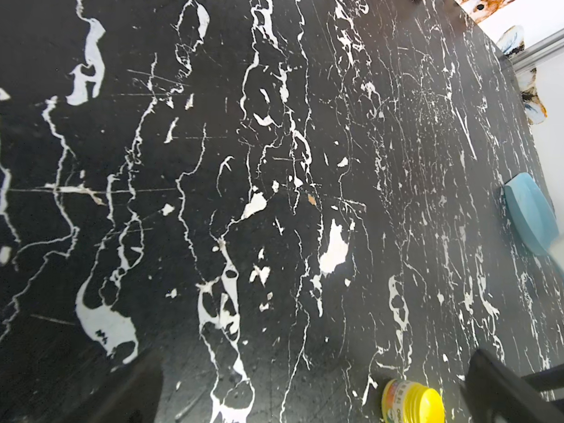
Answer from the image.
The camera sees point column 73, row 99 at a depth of 168 mm.
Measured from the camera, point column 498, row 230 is 421 mm away.
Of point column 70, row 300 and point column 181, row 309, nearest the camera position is point column 70, row 300.
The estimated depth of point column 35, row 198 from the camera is 152 mm.
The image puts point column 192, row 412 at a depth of 168 mm.
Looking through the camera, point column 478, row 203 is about 404 mm away.
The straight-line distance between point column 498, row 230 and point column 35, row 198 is 498 mm.
